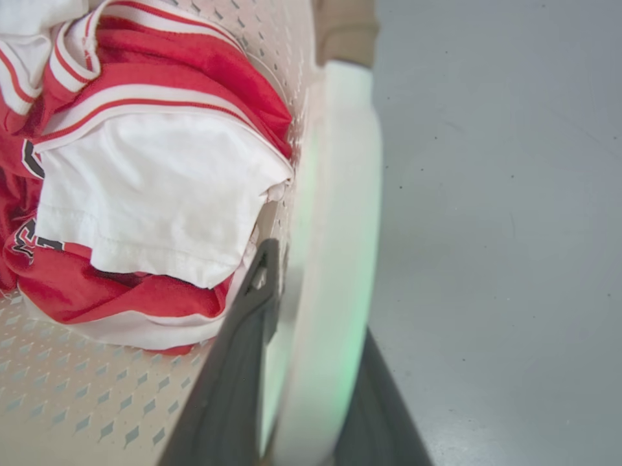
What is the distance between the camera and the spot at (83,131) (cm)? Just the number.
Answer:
16
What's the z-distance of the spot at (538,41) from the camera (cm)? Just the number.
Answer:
20
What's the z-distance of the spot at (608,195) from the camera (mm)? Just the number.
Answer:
221
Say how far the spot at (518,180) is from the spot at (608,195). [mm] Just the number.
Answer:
62
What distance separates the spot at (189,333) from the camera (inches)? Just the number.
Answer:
8
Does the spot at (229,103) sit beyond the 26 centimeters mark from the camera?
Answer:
No
